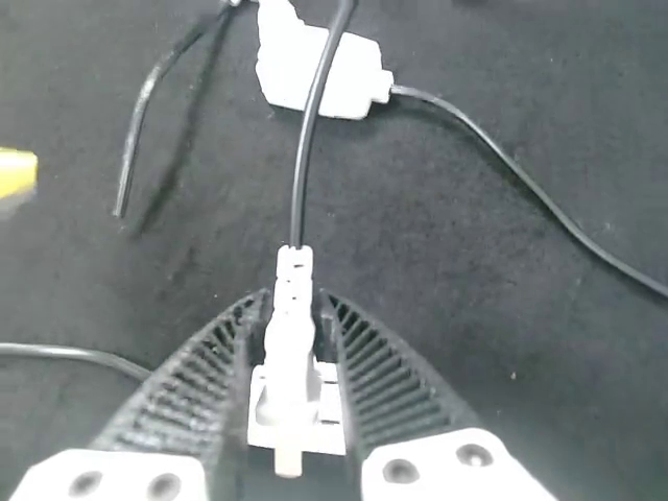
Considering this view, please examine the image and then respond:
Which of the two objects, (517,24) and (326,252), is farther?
(517,24)

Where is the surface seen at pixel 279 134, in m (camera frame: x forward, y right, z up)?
(0.209, -0.021, 0.048)

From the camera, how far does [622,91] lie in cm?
19.0

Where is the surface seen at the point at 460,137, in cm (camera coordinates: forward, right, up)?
(19.4, 5.4, 4.4)

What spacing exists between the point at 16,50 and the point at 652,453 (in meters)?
0.34

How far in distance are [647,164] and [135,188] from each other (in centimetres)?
20.8

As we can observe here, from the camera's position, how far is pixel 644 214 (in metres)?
0.17

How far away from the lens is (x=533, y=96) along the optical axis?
19.5 cm

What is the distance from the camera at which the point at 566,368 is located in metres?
0.16

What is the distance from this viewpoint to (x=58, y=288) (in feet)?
0.66

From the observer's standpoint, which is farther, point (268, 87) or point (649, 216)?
point (268, 87)

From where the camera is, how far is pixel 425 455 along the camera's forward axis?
0.08 m

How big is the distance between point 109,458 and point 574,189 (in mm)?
173

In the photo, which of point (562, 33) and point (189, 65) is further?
point (189, 65)

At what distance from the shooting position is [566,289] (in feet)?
0.55

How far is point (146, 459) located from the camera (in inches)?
2.96

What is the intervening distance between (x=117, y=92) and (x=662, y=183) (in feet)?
0.78
